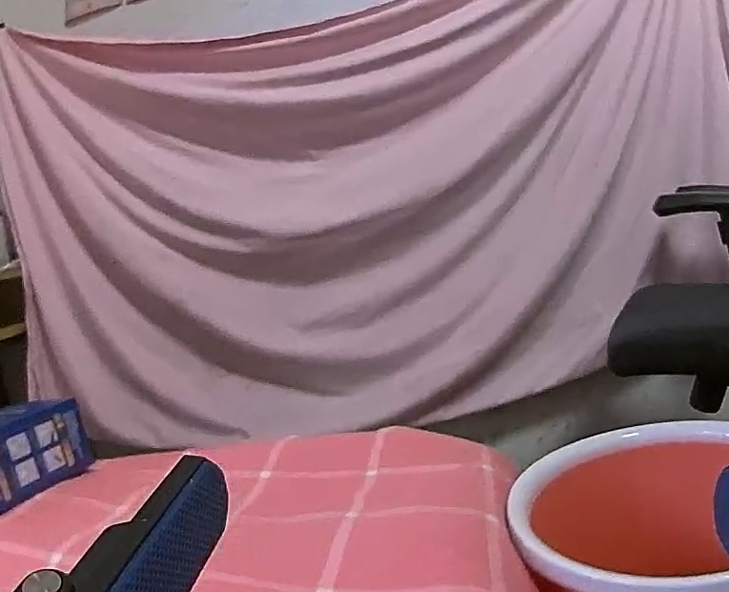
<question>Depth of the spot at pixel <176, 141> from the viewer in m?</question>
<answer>1.31 meters.</answer>
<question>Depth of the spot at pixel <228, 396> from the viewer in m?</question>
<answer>1.33 meters.</answer>
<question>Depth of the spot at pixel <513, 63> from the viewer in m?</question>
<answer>1.21 meters.</answer>
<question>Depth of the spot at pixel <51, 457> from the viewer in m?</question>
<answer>0.51 meters.</answer>
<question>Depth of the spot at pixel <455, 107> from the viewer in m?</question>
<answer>1.24 meters.</answer>
